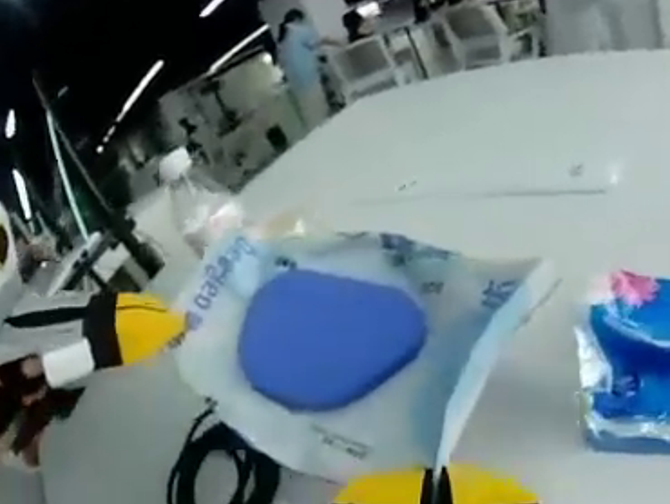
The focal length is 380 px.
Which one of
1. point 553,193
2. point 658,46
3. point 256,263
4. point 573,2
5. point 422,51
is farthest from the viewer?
point 422,51

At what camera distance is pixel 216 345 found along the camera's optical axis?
0.703 feet

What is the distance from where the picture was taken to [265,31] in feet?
15.445

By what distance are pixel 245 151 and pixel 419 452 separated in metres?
5.057

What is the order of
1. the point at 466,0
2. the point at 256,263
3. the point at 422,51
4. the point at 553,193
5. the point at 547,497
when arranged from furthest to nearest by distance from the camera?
the point at 422,51 → the point at 466,0 → the point at 553,193 → the point at 256,263 → the point at 547,497

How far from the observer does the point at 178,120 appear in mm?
4846

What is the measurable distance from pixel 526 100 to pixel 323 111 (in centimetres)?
335.4

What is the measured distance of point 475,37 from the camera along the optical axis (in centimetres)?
229.1

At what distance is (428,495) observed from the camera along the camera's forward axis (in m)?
0.084

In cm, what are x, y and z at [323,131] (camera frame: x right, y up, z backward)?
(-3.9, 30.6, -94.9)

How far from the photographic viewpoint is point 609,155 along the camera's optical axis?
0.987 ft

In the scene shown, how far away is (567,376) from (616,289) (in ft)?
0.200

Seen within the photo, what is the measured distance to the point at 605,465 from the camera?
120 millimetres

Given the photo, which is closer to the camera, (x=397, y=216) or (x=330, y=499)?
(x=330, y=499)

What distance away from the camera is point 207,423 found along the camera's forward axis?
293 millimetres

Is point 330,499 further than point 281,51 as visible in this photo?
No

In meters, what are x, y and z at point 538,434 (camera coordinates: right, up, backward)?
(0.097, -0.089, -0.153)

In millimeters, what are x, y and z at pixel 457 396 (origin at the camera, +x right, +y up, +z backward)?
(41, -50, -122)

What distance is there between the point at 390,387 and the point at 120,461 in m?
0.349

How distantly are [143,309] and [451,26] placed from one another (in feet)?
9.429

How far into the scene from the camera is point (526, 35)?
2212mm

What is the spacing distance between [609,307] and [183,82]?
566.2 centimetres

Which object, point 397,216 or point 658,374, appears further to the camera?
point 397,216
